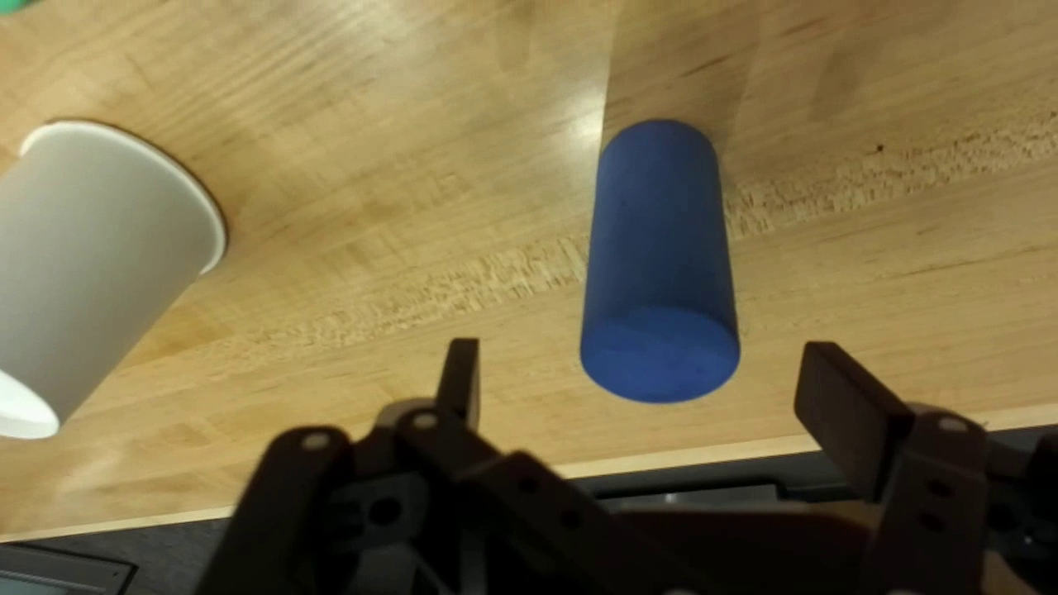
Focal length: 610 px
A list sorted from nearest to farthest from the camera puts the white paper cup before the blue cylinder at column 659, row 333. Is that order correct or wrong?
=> wrong
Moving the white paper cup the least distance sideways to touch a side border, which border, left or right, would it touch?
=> left
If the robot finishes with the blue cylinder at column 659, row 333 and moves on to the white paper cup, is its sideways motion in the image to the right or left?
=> left
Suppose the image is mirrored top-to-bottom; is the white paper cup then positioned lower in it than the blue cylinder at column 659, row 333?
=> yes
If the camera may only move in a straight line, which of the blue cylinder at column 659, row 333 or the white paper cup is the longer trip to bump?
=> the white paper cup
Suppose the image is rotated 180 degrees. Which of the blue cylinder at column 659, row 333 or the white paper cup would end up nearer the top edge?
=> the blue cylinder
